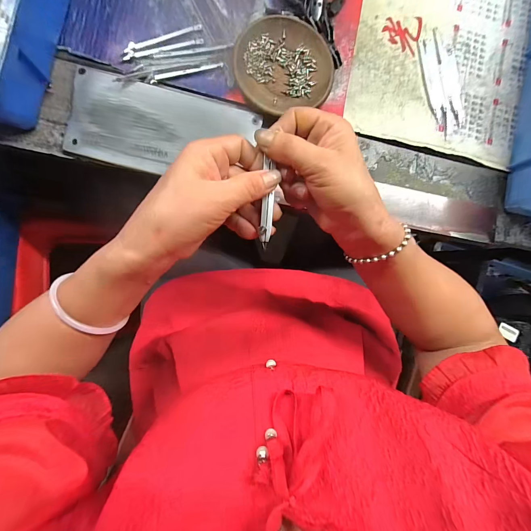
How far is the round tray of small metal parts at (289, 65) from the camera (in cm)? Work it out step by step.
Endpoints: (276, 14), (276, 118)
True size ≈ 12.0 cm
Apparent size = 118 - 14 = 104 px
Focal length ≈ 280 px
Distance = focal length * true size / apparent size = 280 * 12.0 / 104 = 32.3 cm
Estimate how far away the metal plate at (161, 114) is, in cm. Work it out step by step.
Endpoints: (72, 96), (254, 143)
True size ≈ 20.9 cm
Apparent size = sqrt((254 - 72)^2 + (143 - 96)^2) = 188 px
Distance = focal length * true size / apparent size = 280 * 20.9 / 188 = 31.1 cm
